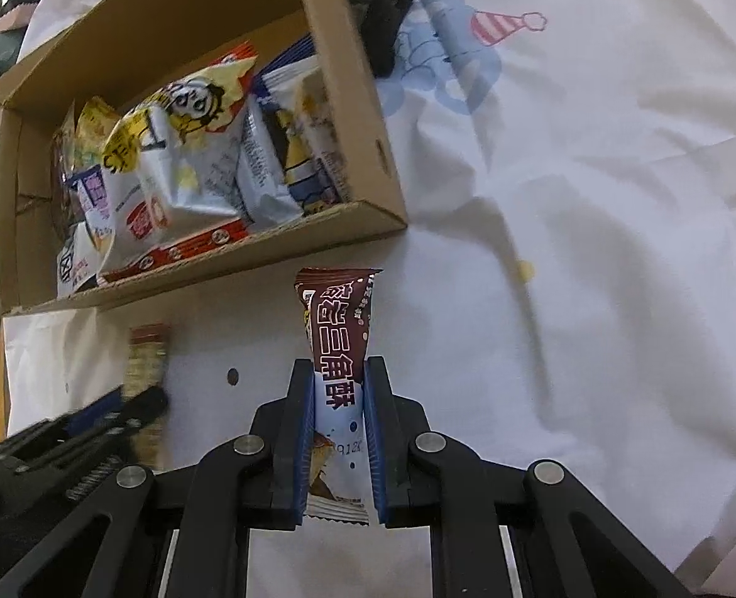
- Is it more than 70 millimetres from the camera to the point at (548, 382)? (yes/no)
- yes
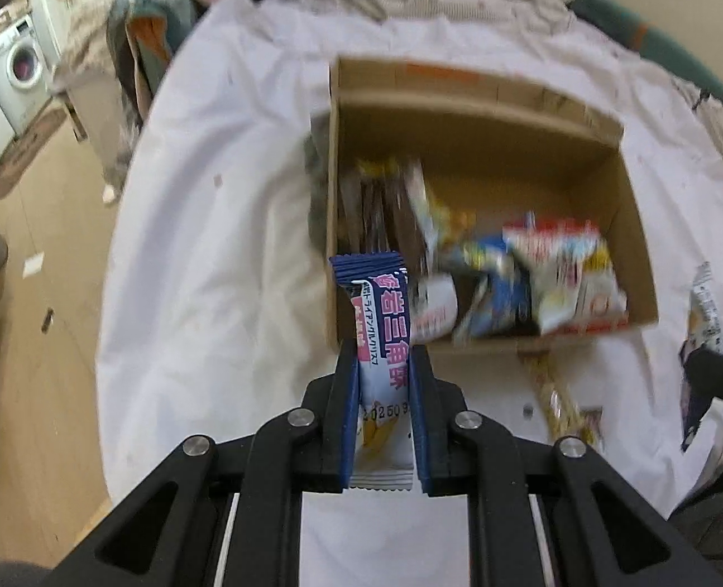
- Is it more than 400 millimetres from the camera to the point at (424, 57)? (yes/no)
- yes
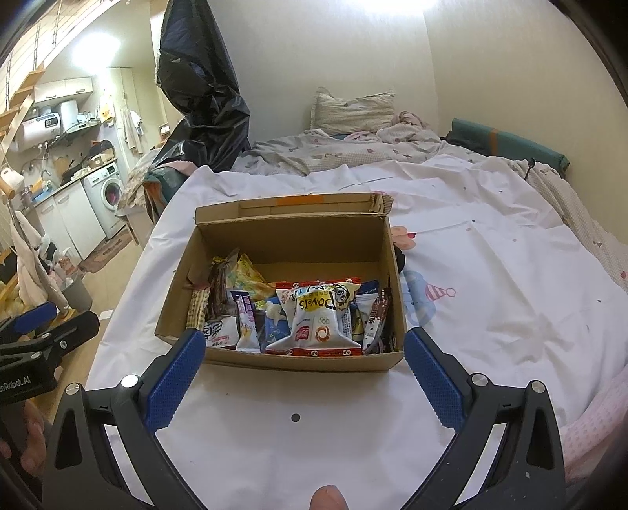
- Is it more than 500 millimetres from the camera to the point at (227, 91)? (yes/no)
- yes
